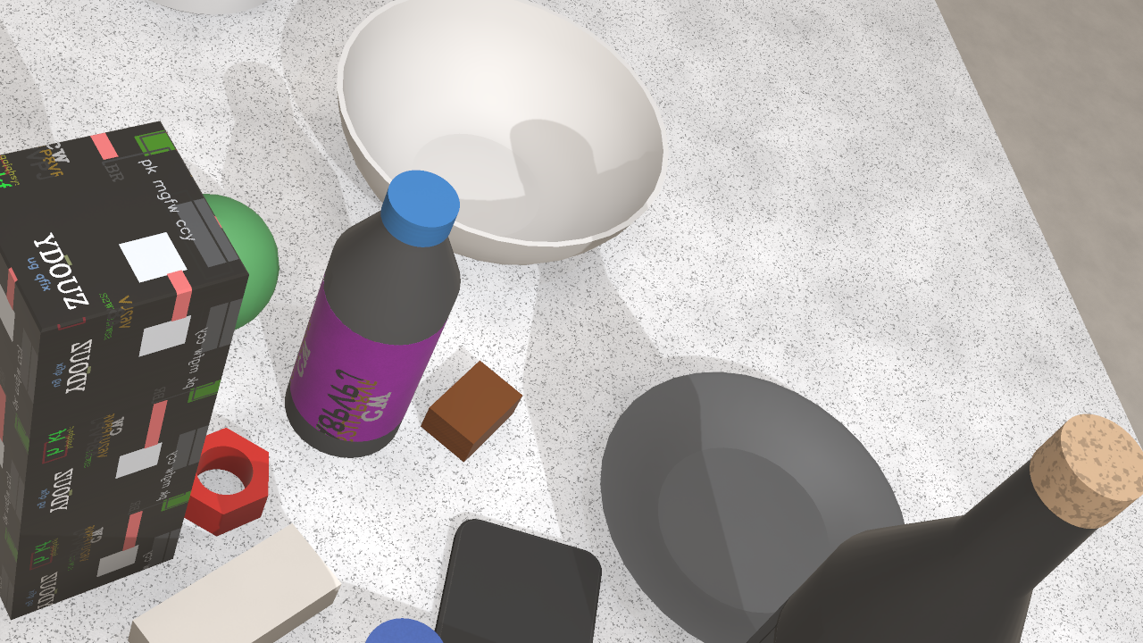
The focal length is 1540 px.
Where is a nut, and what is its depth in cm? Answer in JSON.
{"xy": [242, 465], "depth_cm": 69.5}
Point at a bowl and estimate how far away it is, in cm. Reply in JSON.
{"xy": [504, 123], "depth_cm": 88.4}
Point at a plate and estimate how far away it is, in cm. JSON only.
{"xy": [733, 497], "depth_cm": 78.3}
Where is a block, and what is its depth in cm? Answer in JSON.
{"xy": [471, 411], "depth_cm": 74.6}
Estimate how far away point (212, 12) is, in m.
0.863
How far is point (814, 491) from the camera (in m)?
0.801
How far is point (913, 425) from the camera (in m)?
0.859
